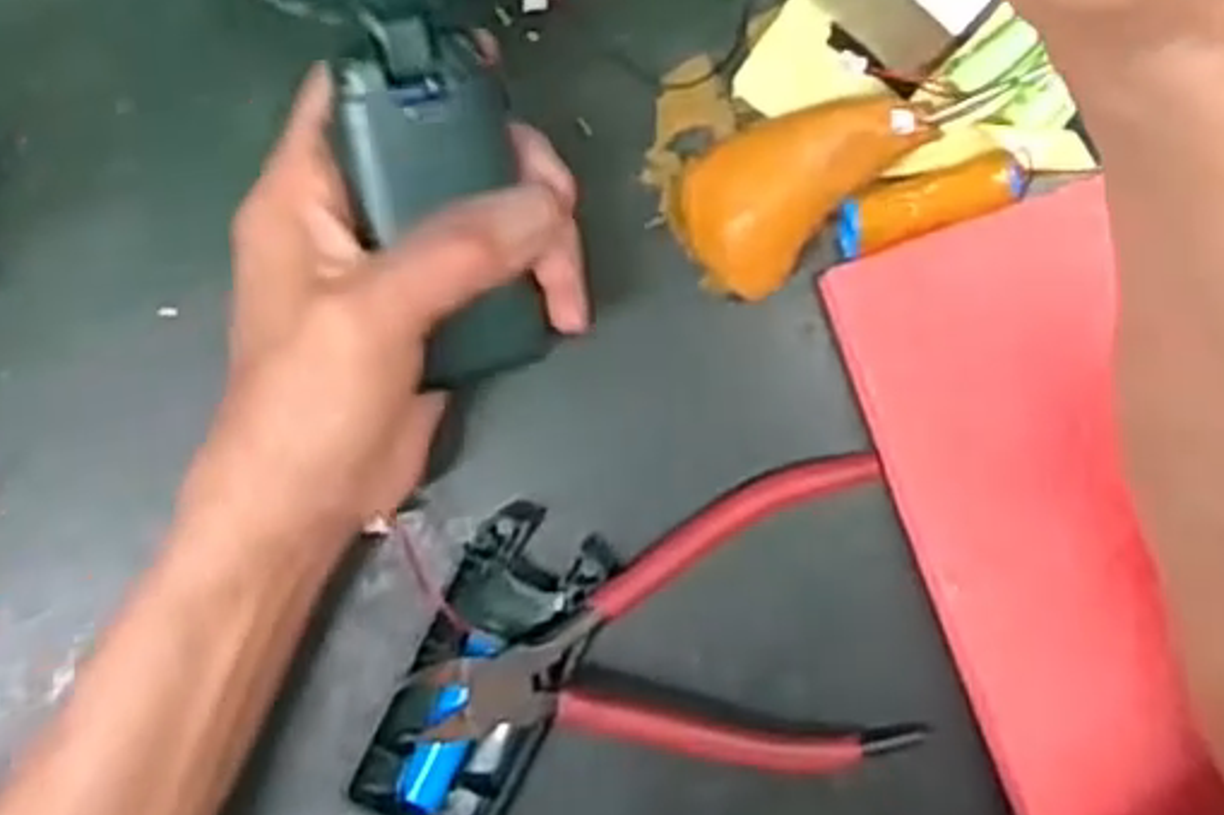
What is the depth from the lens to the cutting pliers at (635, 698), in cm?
39.2
